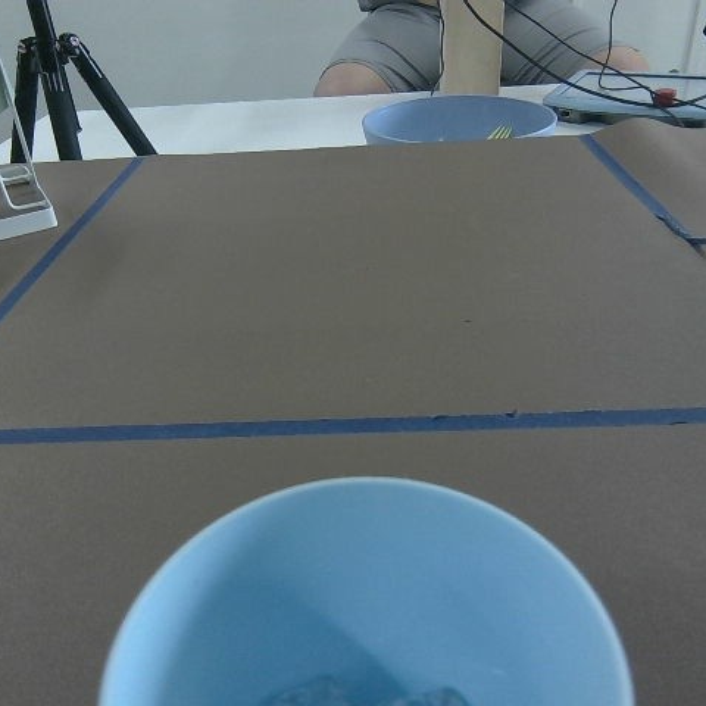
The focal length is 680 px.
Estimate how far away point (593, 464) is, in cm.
25.9
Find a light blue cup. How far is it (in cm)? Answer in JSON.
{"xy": [393, 587], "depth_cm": 15.9}
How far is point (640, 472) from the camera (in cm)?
25.4
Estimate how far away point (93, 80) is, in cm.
77.7
